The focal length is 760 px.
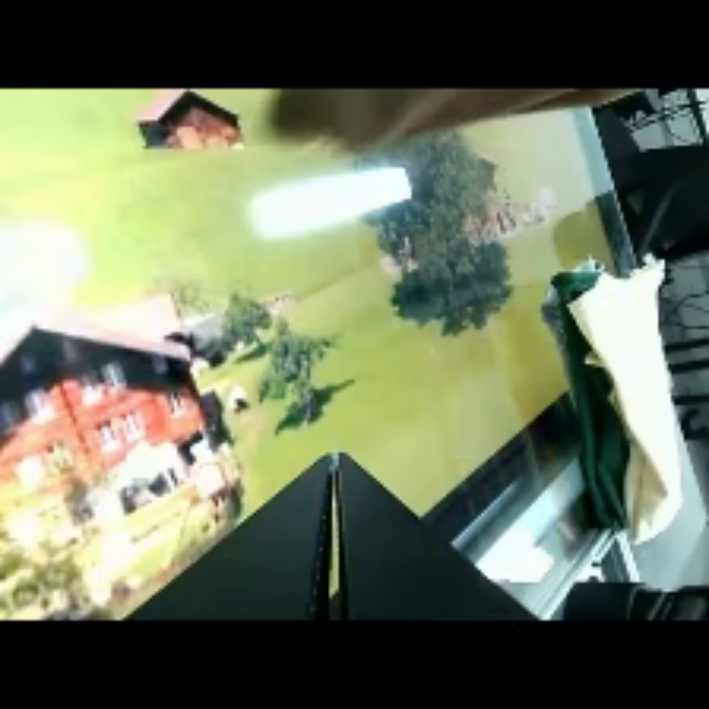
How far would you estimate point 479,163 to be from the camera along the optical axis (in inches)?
34.47

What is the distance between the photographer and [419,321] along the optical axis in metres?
0.740

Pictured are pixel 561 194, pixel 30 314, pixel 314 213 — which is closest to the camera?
pixel 30 314

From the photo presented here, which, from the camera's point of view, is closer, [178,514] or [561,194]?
[178,514]

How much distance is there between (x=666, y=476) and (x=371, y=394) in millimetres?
473

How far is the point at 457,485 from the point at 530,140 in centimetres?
49.2

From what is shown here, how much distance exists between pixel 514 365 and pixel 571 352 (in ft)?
0.378

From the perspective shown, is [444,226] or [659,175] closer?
[444,226]

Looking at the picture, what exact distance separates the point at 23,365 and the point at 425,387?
399 millimetres

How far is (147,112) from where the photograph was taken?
541mm

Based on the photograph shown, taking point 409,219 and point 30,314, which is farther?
point 409,219

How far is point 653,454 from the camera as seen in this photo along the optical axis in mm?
926

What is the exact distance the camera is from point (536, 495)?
0.862m

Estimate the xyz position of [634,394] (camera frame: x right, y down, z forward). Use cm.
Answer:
(36.7, 3.3, 91.8)

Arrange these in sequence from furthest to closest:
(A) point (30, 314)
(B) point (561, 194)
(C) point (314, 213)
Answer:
1. (B) point (561, 194)
2. (C) point (314, 213)
3. (A) point (30, 314)

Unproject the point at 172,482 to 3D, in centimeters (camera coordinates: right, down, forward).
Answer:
(-10.5, 7.7, 50.4)

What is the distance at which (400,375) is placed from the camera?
70.7 cm

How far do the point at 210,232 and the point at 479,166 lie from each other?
0.427 m

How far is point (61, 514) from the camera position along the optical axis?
44.3cm

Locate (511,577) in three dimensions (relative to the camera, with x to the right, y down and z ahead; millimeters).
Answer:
(188, 221, 795)

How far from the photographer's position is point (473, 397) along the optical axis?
79.3 centimetres

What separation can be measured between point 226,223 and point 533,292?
1.566ft

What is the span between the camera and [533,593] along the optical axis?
82.0 centimetres
